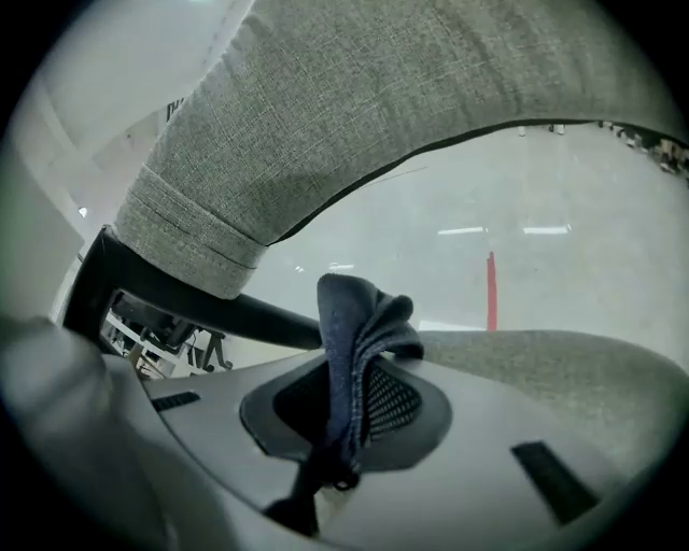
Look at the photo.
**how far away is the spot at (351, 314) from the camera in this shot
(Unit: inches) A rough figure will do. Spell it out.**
four inches

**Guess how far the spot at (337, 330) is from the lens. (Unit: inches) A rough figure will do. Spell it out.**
four inches

